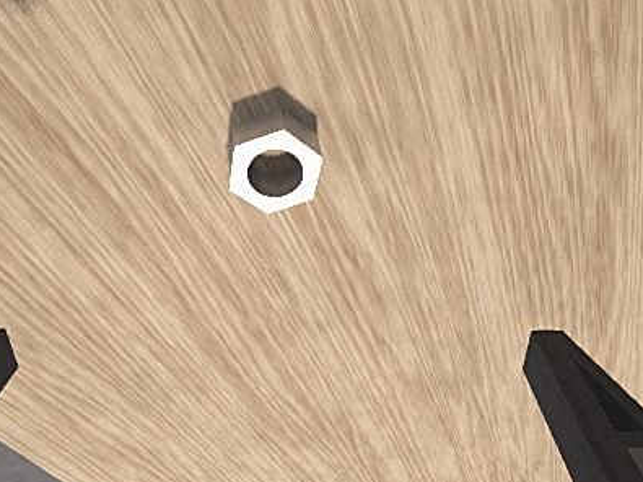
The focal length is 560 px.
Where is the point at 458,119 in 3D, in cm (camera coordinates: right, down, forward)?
(4.3, -3.8, 17.9)

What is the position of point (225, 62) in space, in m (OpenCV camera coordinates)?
(-0.027, -0.050, 0.159)

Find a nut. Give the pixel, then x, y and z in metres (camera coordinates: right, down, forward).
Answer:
[282,183], at (-0.012, -0.018, 0.179)

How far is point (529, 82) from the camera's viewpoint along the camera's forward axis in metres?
0.173

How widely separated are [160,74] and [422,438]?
0.232 meters

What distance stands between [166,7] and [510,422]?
26.3cm

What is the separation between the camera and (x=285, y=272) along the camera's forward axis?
0.696ft

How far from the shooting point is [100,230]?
0.190m

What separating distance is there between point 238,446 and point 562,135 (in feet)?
0.691

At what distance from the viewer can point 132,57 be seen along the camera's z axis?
155 mm

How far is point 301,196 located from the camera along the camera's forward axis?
17.4cm

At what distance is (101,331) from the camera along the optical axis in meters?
0.221

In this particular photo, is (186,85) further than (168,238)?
No

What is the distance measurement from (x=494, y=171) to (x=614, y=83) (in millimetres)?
45

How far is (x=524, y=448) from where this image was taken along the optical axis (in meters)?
0.323

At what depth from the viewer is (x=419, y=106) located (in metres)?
0.174

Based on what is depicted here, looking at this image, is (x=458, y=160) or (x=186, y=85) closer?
(x=186, y=85)
